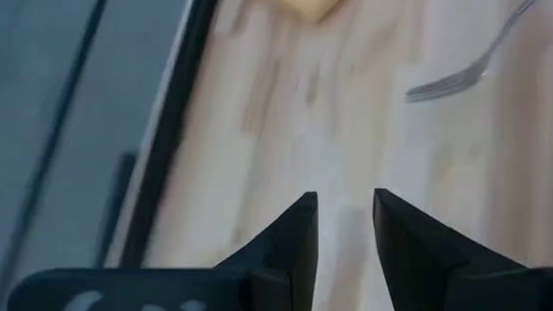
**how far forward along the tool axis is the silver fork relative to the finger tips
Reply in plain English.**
Roughly 211 mm.

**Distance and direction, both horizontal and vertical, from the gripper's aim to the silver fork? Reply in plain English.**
Adjust 129 mm to the right and 12 mm up.

